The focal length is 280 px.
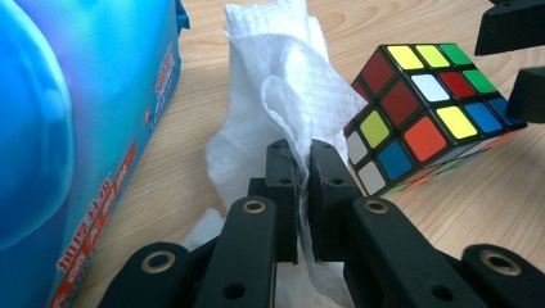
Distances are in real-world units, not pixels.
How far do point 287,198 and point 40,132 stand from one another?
5.5 centimetres

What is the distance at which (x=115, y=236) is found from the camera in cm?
10.7

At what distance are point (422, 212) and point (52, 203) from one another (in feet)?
0.54

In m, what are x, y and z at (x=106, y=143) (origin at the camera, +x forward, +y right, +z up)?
(0.075, -0.045, 0.003)

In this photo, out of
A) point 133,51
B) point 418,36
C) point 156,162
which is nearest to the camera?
point 133,51

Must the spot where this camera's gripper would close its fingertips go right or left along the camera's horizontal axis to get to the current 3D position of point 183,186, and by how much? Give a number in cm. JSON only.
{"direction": "left", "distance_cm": 5.0}

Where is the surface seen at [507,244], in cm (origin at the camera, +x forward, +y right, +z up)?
(16.1, 13.7, -5.2)

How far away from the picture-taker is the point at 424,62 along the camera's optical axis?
12.6 cm

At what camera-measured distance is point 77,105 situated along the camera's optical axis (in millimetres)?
66

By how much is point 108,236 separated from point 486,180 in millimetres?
220

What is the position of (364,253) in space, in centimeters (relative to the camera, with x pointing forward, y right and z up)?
(5.0, 1.6, -1.8)

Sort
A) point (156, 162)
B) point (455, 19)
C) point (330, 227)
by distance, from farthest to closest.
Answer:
point (455, 19), point (156, 162), point (330, 227)

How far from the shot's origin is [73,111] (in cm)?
6.5

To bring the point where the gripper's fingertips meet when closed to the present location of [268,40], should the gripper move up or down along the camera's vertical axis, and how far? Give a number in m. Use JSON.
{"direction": "up", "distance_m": 0.044}

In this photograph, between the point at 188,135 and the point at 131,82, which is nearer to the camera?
the point at 131,82

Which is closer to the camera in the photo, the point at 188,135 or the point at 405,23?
the point at 188,135

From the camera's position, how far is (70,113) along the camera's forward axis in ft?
0.21

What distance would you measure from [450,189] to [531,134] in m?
0.13

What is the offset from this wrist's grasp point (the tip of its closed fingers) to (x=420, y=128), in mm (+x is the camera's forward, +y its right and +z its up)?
(0, 51, 18)

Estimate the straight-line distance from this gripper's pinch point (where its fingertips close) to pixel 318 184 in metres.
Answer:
0.05

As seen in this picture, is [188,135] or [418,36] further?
[418,36]

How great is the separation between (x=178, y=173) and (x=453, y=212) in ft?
0.51

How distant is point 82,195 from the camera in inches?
2.72

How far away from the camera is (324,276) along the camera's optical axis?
0.224 feet

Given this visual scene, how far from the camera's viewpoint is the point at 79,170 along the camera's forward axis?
0.07m

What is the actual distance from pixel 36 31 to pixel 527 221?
254mm

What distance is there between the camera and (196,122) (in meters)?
0.14
